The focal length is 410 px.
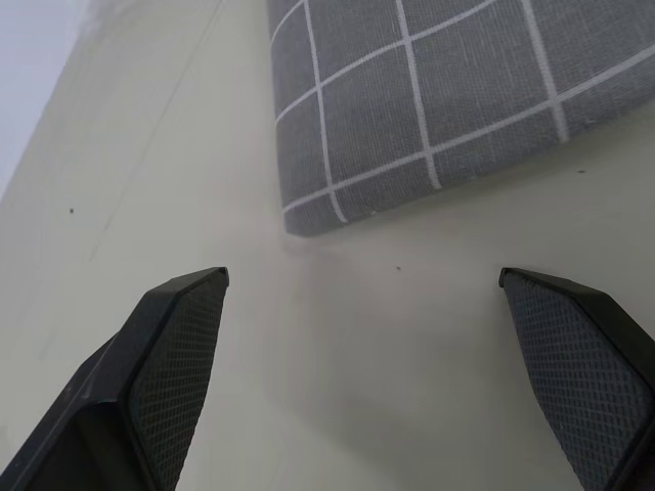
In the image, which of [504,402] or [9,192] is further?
[9,192]

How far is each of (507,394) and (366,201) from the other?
0.063m

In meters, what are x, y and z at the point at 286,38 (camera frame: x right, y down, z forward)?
(-0.017, -0.086, 0.164)

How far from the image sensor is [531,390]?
8.8 centimetres

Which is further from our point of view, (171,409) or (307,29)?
(307,29)

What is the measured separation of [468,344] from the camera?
0.322ft

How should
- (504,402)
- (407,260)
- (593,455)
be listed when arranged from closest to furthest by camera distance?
(593,455) → (504,402) → (407,260)

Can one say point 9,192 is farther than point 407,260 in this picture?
Yes

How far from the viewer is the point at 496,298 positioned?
0.320 feet

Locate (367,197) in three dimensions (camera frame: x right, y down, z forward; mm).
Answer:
(12, -15, 119)

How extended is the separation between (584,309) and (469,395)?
3.5 cm

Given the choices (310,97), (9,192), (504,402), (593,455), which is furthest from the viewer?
(9,192)

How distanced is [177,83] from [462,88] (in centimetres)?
23.2

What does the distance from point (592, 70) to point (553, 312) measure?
0.167ft

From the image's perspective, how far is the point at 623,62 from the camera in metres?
0.079

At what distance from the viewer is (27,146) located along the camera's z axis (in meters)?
0.534

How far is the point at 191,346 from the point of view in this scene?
3.02 inches

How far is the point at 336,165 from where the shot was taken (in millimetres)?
129

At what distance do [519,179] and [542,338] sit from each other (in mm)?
38

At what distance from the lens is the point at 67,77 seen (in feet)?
1.641

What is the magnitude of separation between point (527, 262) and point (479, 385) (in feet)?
0.101

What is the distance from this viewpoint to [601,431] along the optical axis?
2.52 inches

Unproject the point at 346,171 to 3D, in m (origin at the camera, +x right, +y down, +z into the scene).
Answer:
(0.006, -0.024, 0.125)
